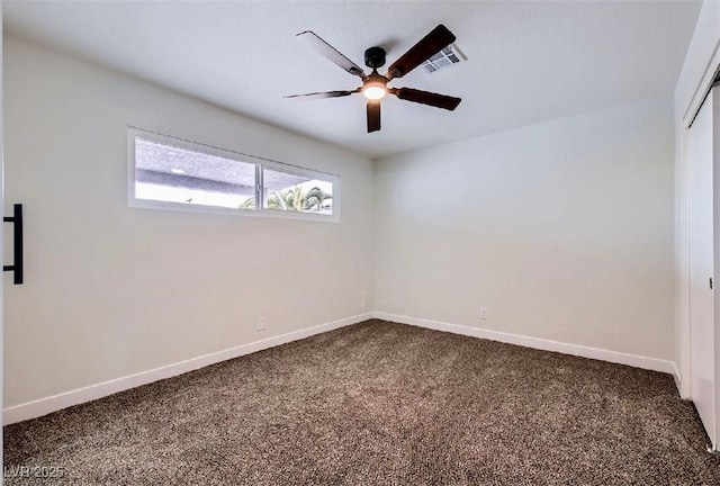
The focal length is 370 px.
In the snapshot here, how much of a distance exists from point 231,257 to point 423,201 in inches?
96.8

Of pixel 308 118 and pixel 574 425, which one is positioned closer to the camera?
pixel 574 425

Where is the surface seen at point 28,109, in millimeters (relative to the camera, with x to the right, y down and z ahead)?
(-2148, -864, 2391)

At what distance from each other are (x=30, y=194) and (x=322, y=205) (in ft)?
8.96

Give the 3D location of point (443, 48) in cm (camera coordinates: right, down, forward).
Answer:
(52, -120, 229)

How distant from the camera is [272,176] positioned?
13.0 ft

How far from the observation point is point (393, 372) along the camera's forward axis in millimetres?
3135

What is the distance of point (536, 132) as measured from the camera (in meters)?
3.83

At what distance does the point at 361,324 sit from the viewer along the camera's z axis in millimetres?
4816

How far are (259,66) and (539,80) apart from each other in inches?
85.0

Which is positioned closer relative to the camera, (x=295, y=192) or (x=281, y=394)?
(x=281, y=394)

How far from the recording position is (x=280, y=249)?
13.0 ft

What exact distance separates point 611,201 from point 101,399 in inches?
177

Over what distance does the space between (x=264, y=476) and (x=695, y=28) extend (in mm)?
3542

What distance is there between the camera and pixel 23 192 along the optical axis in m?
2.37

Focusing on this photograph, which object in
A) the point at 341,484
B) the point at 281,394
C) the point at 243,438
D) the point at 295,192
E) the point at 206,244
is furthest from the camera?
the point at 295,192

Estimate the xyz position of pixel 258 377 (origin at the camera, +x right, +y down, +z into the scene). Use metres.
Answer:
(-0.84, 1.11, 3.04)

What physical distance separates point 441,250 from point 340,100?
7.21 ft

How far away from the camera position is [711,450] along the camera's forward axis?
6.64ft

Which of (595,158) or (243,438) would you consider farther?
(595,158)

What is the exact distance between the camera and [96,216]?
2.67 m

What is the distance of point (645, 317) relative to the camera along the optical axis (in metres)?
3.25

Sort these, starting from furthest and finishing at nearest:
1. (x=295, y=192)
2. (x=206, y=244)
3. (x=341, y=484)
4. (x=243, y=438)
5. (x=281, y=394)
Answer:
(x=295, y=192) → (x=206, y=244) → (x=281, y=394) → (x=243, y=438) → (x=341, y=484)
